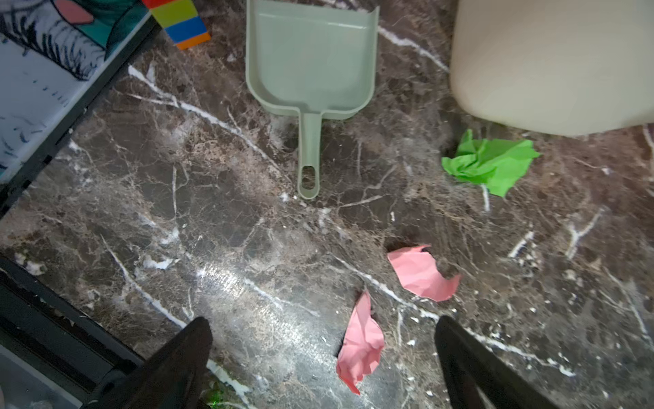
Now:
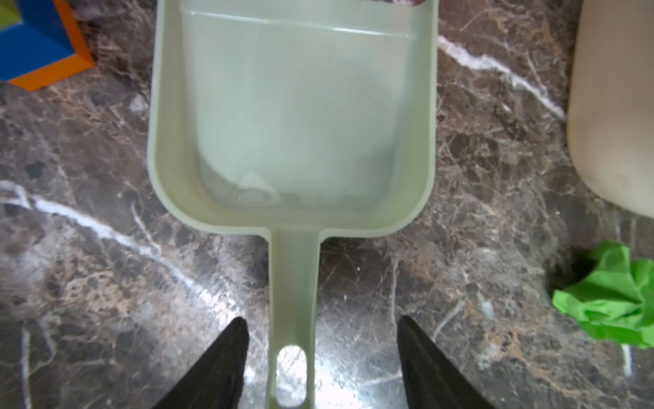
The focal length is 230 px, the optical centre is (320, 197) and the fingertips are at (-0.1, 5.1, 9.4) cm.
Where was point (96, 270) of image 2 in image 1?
[209, 139]
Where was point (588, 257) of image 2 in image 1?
[458, 141]
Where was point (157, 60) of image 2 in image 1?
[247, 34]
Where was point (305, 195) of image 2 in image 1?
[311, 104]
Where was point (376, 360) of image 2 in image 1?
[350, 193]
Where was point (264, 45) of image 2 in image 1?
[294, 30]
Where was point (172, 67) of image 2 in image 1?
[250, 38]
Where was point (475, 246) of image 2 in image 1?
[402, 136]
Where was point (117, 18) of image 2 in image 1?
[221, 16]
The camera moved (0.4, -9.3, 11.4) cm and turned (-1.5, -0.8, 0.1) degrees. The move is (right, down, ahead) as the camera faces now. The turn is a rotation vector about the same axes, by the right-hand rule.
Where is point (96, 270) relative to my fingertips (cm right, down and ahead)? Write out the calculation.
In image 1: (209, 139)
Lens distortion: small, but non-square pixels can throw off triangulation
Depth by eye: about 11.3 cm
Right of the camera: about -11.0 cm
Down from the camera: about 3.4 cm
Offset = (right, down, depth) - fingertips = (-11.0, 3.4, 11.3) - (-0.1, 5.1, 9.4) = (-10.9, -1.7, 1.9) cm
If I closed now, would that point be between the fingertips? no
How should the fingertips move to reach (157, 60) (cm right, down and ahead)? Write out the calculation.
In image 1: (247, 34)
Lens distortion: small
Corrected for the turn = (247, 34) rotated by (1.5, 0.8, -0.1) degrees = (249, 26)
Shift in x = 249 - 157 = 92 px
Pixels from centre = 249 - 320 = -71 px
Depth = (focal length * move right - pixels from centre * move ahead) / shift = (230 * 0.4 - (-71) * 11.4) / 92 = (92 - (-809.4)) / 92 = 901.4 / 92 = 9.8 cm
Right of the camera: about -6.9 cm
Down from the camera: about -5.5 cm
Offset = (right, down, depth) - fingertips = (-6.9, -5.5, 9.8) - (-0.1, 5.1, 9.4) = (-6.8, -10.6, 0.4) cm
If I closed now, would that point be between the fingertips? no
